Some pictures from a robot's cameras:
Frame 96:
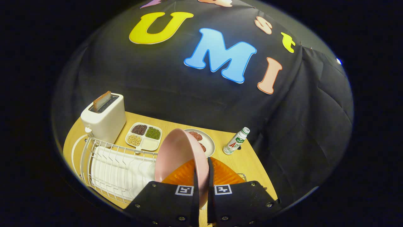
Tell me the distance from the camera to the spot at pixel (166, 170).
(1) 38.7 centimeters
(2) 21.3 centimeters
(2)
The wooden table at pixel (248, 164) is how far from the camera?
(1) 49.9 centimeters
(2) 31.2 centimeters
(1)
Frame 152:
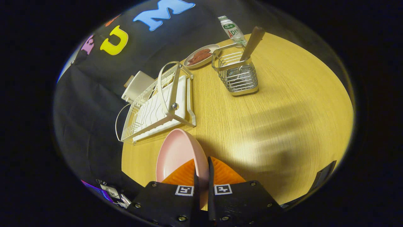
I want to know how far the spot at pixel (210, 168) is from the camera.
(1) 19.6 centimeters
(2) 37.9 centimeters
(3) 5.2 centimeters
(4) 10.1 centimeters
(4)
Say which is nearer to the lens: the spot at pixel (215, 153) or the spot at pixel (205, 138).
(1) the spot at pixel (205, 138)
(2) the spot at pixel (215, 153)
(2)
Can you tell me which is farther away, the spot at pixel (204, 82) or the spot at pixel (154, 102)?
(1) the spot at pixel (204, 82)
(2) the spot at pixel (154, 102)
(2)
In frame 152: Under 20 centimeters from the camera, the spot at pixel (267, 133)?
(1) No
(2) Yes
(2)
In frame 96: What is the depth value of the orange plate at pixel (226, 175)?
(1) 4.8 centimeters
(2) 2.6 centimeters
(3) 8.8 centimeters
(3)
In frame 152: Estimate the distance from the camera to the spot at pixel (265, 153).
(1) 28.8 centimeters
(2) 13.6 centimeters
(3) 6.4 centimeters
(2)
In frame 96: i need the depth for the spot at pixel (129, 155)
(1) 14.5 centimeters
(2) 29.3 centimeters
(2)
